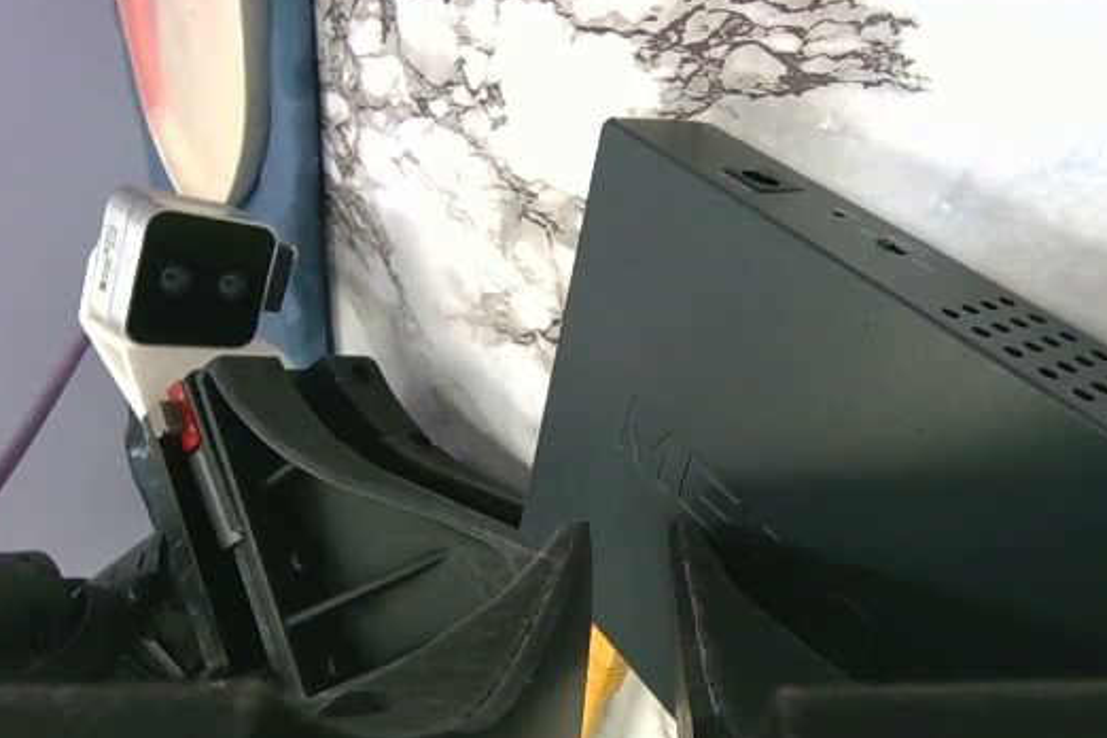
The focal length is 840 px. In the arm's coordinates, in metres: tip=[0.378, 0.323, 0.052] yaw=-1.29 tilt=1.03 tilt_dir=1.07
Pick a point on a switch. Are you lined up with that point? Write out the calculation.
Switch: at (870, 450)
Where the gripper would land if lowered vertically: (660, 533)
Gap right in the picture ≈ 0.045 m
Gap up in the picture ≈ 0.023 m
Picture right, in the arm's axes = (cos(yaw), sin(yaw)) = (cos(-1.29), sin(-1.29)) = (0.277, -0.961)
Picture up, in the arm's axes = (-sin(yaw), cos(yaw)) = (0.961, 0.277)
Move = gap right * picture right + gap up * picture up = 0.045 * (0.277, -0.961) + 0.023 * (0.961, 0.277) = (0.035, -0.037) m
New position = tip + move = (0.378, 0.323) + (0.035, -0.037) = (0.413, 0.286) m
Length of the move = sqrt(0.035^2 + (-0.037)^2) = 0.051 m
Lined up (within 0.02 m)? 0.051 >= 0.02, so no
